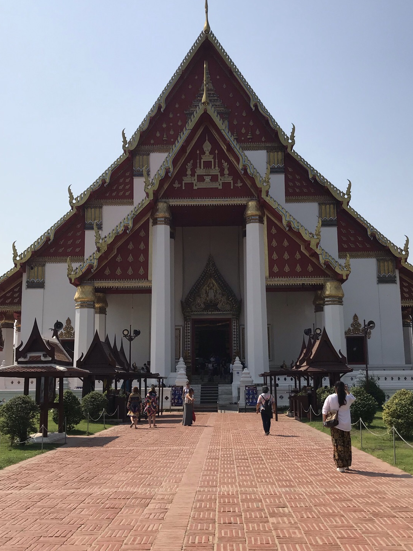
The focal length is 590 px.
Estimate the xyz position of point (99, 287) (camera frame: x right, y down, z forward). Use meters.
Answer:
(-4.35, 0.48, 24.16)

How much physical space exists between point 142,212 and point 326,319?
28.6 ft

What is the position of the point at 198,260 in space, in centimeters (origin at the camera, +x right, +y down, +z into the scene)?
(-41, -71, 2875)

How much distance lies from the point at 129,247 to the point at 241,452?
48.0 feet

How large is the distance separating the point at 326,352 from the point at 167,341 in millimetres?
8236

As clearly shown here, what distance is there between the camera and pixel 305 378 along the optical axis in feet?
62.8

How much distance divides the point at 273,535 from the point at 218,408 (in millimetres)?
16717

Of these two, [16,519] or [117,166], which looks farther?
[117,166]

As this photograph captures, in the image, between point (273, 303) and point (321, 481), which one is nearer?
point (321, 481)

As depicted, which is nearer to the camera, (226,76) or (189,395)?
(189,395)

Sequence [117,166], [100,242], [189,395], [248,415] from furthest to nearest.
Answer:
[117,166], [100,242], [248,415], [189,395]

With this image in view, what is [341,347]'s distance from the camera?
76.2 feet

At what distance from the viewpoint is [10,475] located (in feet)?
28.7

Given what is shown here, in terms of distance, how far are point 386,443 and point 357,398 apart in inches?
82.5

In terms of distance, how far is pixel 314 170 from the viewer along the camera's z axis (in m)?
28.1

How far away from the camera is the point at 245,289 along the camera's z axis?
2621 centimetres

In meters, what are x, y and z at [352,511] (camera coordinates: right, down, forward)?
(1.61, 2.60, 6.47)

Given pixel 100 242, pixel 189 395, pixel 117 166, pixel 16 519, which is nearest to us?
pixel 16 519

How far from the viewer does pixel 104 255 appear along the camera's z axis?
24.1 m

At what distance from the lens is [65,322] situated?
2726 centimetres

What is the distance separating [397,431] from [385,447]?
87 cm

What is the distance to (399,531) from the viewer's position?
18.6ft

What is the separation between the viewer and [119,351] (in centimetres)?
2128
